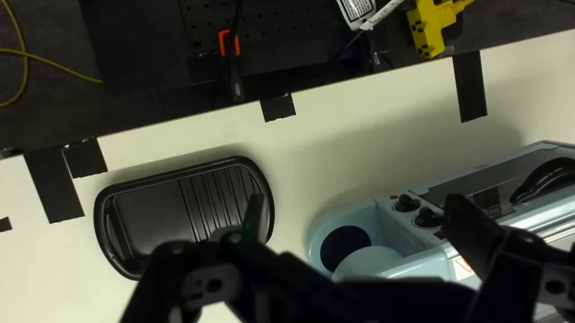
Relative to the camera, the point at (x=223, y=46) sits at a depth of 20.0 in.
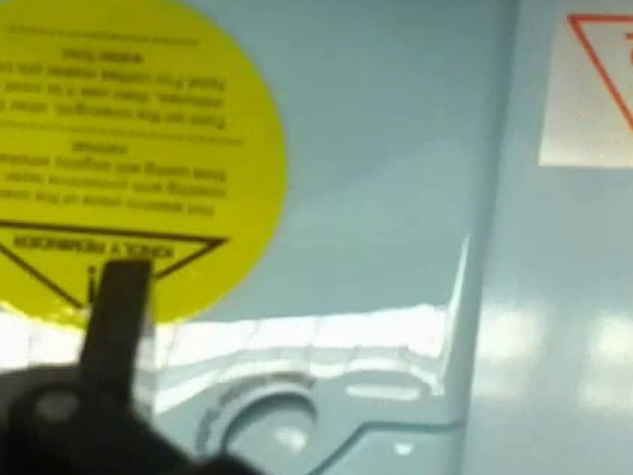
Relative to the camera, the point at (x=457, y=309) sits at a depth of 8.3 in.
